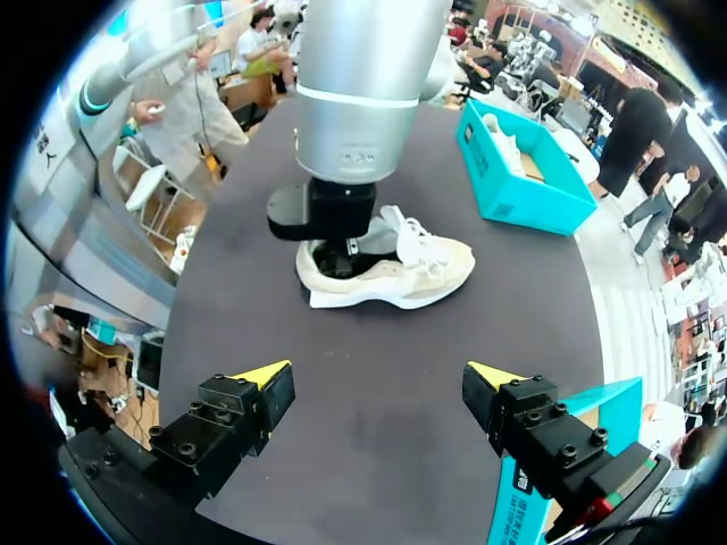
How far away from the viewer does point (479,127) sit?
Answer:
around 0.465 metres
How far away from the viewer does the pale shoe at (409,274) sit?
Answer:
around 0.327 metres
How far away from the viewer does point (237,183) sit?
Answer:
around 0.487 metres
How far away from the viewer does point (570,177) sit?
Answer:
around 0.461 metres
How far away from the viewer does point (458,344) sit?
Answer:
around 0.374 metres
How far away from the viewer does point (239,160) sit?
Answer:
around 0.526 metres
